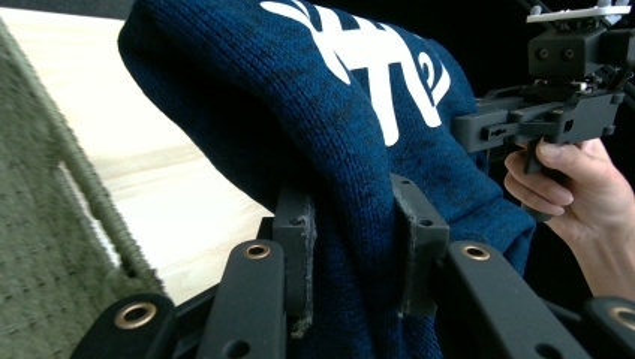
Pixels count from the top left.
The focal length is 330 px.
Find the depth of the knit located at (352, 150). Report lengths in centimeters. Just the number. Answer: 8
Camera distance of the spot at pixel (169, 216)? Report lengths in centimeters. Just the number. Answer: 31
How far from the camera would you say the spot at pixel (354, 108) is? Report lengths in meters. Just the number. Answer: 0.08
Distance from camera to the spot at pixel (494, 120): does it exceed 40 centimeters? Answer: no
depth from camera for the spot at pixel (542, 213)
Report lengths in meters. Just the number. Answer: 0.28
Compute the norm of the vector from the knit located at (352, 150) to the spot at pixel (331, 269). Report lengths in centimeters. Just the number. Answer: 3
